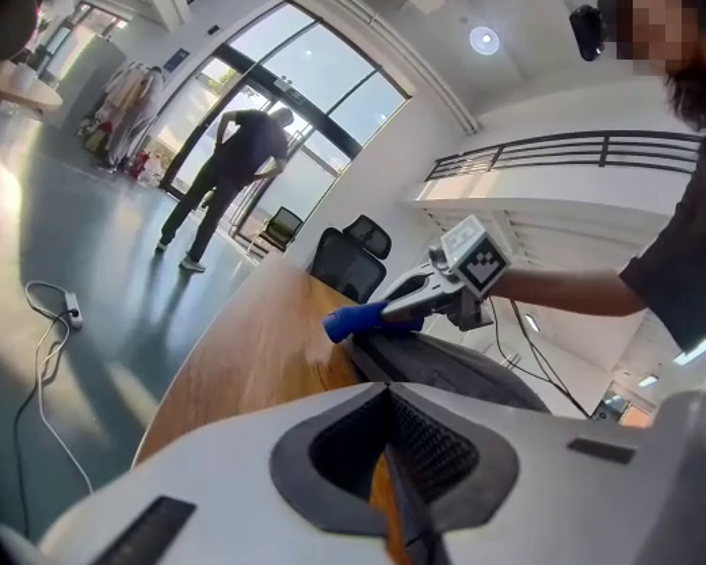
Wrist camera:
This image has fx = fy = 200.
<question>Depth of the spot at (480, 123) from the viewer in feet? Answer in JSON.</question>
<answer>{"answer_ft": 10.5}</answer>
<question>With the spot at (328, 407) as zero, what's the depth of the spot at (329, 130) in feet? Answer in JSON.</question>
<answer>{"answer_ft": 10.9}</answer>
<question>Need depth of the spot at (290, 163) from the camera. Measure in feet. Answer in JSON.</question>
<answer>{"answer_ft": 11.4}</answer>
<question>the depth at the spot at (381, 343) in feet? Answer in JSON.</question>
<answer>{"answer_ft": 1.0}</answer>
<question>The spot at (250, 266) further away than the spot at (388, 212)? Answer in JSON.</question>
<answer>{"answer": false}</answer>
<question>how far between the spot at (381, 343) and the spot at (480, 123)
Measure in feet. Answer in JSON.</question>
<answer>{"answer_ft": 17.3}</answer>
